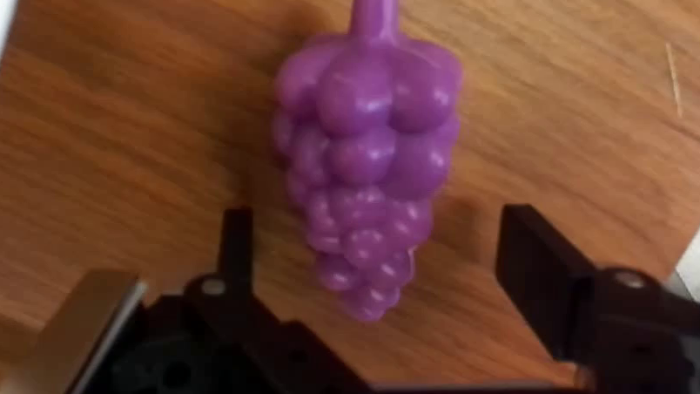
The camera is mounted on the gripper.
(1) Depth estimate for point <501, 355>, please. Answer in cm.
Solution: Looks like 19.8 cm.
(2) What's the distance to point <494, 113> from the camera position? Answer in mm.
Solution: Maybe 181 mm.
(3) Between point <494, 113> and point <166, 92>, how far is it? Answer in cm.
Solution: Somewhere around 9.0 cm.
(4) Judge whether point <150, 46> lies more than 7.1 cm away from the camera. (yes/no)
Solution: Yes
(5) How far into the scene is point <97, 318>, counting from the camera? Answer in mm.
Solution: 105 mm.
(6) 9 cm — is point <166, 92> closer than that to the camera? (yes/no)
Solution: No
